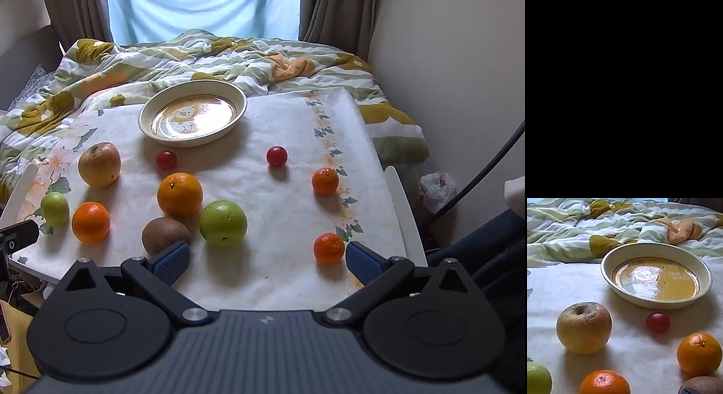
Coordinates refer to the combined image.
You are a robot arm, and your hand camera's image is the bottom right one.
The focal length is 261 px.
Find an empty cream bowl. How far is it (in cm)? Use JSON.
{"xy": [657, 275], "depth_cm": 45.8}
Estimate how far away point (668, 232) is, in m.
0.93
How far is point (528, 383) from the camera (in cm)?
26.7
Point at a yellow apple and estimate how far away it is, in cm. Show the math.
Position in the image: (584, 328)
Edges: (555, 328), (611, 328)
Size in the image = 611 - 555 = 56 px
True size ~ 6.9 cm
Depth = focal length * true size / size in the image = 261 * 6.9 / 56 = 32.2 cm
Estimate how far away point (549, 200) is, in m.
1.23
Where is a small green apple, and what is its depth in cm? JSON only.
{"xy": [528, 383], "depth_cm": 26.7}
